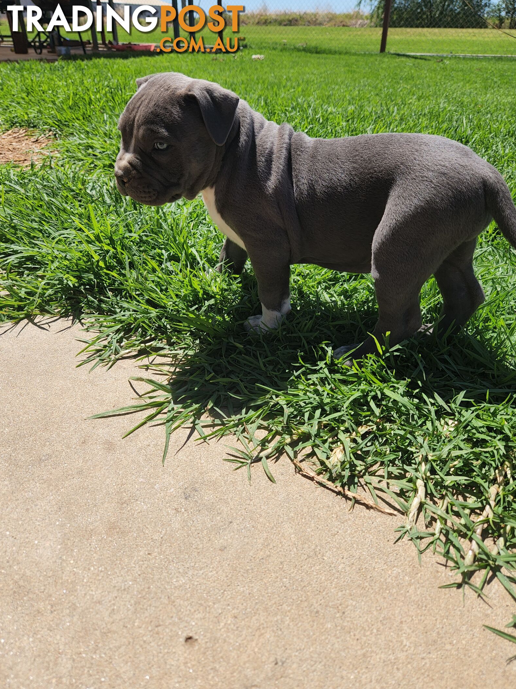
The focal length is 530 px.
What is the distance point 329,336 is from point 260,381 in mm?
518

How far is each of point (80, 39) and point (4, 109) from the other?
29.7 feet

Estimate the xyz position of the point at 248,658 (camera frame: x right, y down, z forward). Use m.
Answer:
(-0.03, 0.88, 1.49)

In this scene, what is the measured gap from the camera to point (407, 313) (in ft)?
8.44

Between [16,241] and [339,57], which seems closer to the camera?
[16,241]

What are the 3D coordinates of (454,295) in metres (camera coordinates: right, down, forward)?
(0.97, -0.24, 2.62)

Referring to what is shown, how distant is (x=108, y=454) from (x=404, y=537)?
1198 millimetres

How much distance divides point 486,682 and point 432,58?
56.4 feet

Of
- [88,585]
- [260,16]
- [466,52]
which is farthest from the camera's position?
[260,16]

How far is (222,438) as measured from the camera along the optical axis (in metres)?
2.32

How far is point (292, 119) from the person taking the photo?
545 centimetres

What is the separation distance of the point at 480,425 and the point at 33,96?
6.24 m

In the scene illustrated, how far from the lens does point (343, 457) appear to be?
2.17 meters

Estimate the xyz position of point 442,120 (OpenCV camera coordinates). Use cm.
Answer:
(209, -253, 600)

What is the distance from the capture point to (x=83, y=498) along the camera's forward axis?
1.98m

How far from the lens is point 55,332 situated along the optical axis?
3.02m

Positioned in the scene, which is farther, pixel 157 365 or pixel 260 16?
pixel 260 16

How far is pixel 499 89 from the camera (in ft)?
30.6

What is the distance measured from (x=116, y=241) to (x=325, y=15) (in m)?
25.2

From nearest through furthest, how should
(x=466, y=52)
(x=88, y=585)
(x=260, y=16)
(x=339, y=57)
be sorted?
(x=88, y=585)
(x=339, y=57)
(x=466, y=52)
(x=260, y=16)

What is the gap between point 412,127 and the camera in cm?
533

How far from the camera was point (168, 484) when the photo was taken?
2.06 m

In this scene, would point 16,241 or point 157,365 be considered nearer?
point 157,365
